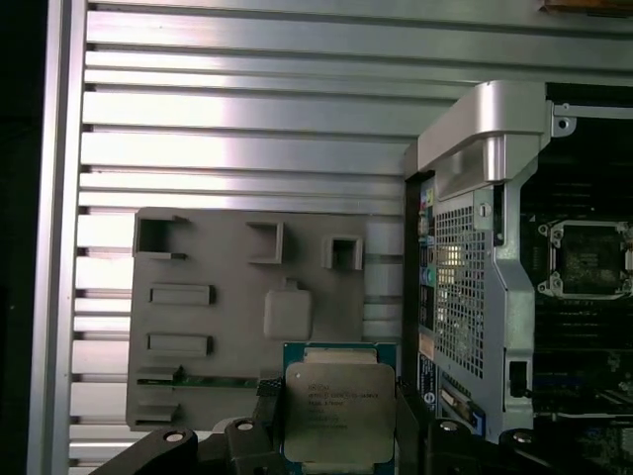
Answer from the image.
How far does the socket located at x=589, y=260 lie from the point of view of this shot? -> It's roughly 15 inches from the lens.
How far away does the fixture block located at x=228, y=296 sit from the point where this was shot? -> Roughly 15 inches.
Kindly provide the distance between the cpu located at x=338, y=414 and the fixture block located at x=228, y=296. -> It's about 9 inches.
Hey, which is nearer the camera, the cpu located at x=338, y=414 or the point at x=501, y=27? -> The cpu located at x=338, y=414 is in front.
I'd like the distance from the camera to the point at x=24, y=34. -> Around 46 inches.
The point at x=126, y=263 is how far from the camera? -> 15 inches.
